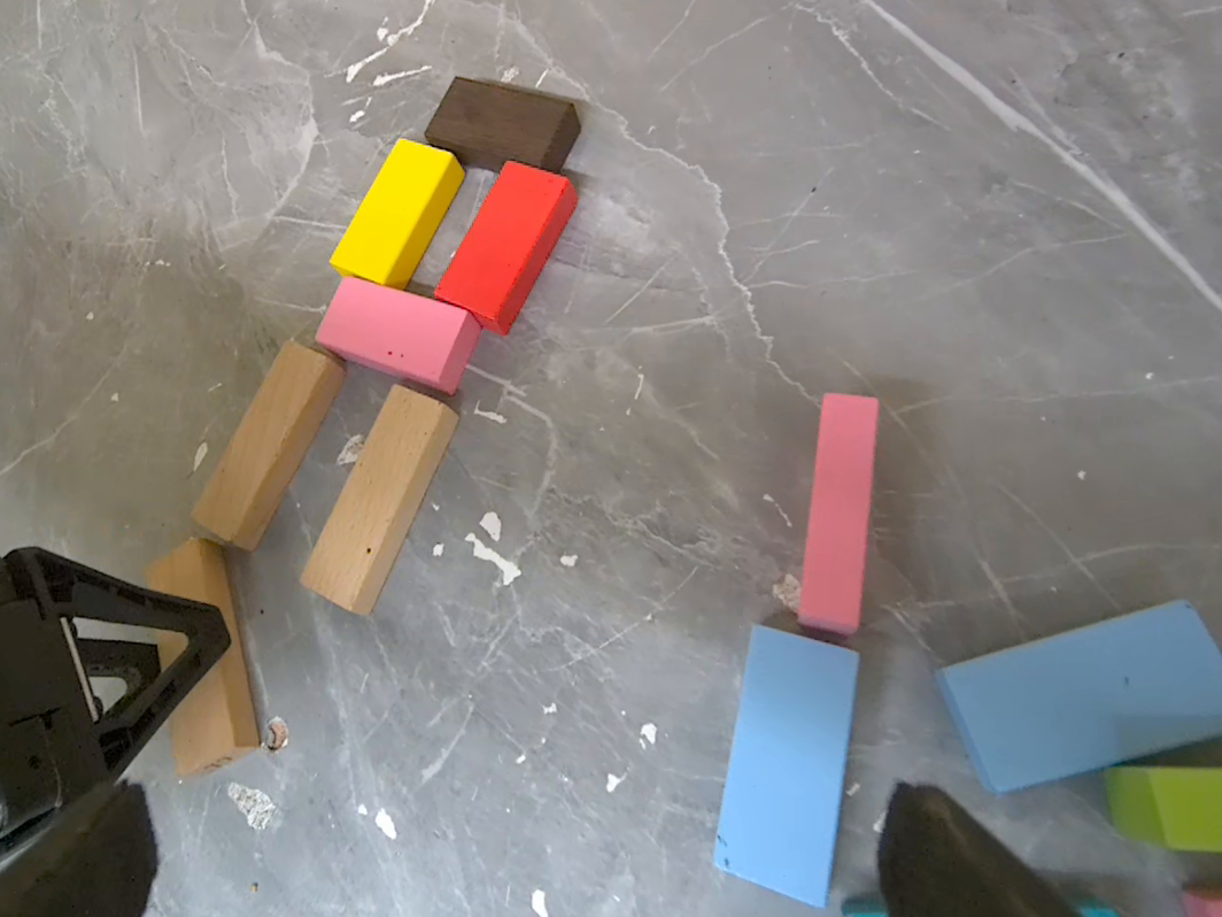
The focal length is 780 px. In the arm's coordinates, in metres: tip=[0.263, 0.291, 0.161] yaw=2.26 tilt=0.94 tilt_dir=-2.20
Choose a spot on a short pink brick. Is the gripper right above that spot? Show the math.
Short pink brick: pixel (410, 336)
Going straight down, the gripper lands at: (669, 795)
Error right in the picture ≈ -0.082 m
Error up in the picture ≈ 0.144 m
Picture right, in the arm's axes = (cos(yaw), sin(yaw)) = (cos(2.26), sin(2.26)) = (-0.636, 0.772)
Picture up, in the arm's axes = (-sin(yaw), cos(yaw)) = (-0.772, -0.636)
Move = error right × picture right + error up × picture up = -0.082 × (-0.636, 0.772) + 0.144 × (-0.772, -0.636) = (-0.059, -0.155) m
Goal = tip + move = (0.263, 0.291) + (-0.059, -0.155) = (0.204, 0.136) m
Distance to move = √((-0.059)² + (-0.155)²) = 0.166 m
Lined up (within 0.02 m)? 0.166 ≥ 0.02, so no
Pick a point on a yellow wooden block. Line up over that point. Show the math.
Yellow wooden block: pixel (418, 183)
Going straight down, the gripper lands at: (669, 795)
Error right in the picture ≈ -0.081 m
Error up in the picture ≈ 0.210 m
Picture right, in the arm's axes = (cos(yaw), sin(yaw)) = (cos(2.26), sin(2.26)) = (-0.636, 0.772)
Picture up, in the arm's axes = (-sin(yaw), cos(yaw)) = (-0.772, -0.636)
Move = error right × picture right + error up × picture up = -0.081 × (-0.636, 0.772) + 0.210 × (-0.772, -0.636) = (-0.111, -0.196) m
Goal = tip + move = (0.263, 0.291) + (-0.111, -0.196) = (0.152, 0.095) m
Distance to move = √((-0.111)² + (-0.196)²) = 0.225 m
Lined up before moving (within 0.02 m)? 0.225 ≥ 0.02, so no
